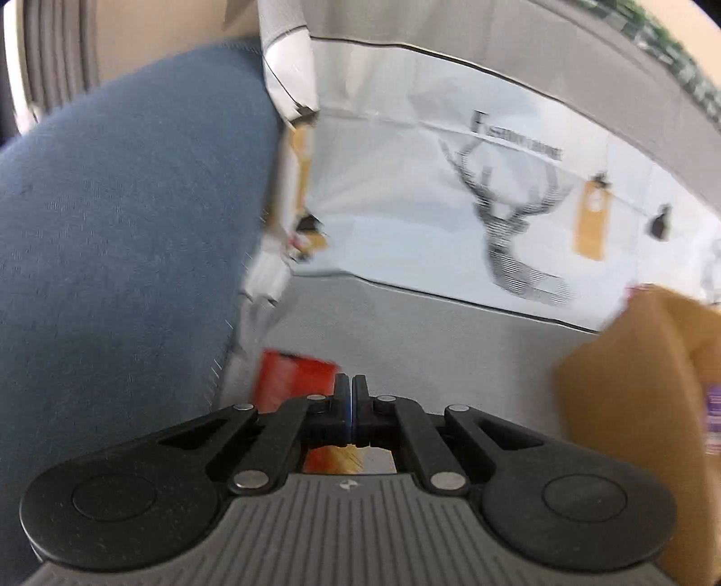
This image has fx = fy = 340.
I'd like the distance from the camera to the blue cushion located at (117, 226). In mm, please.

104 millimeters

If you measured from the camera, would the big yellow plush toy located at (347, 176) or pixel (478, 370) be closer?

I can't find the big yellow plush toy in this picture.

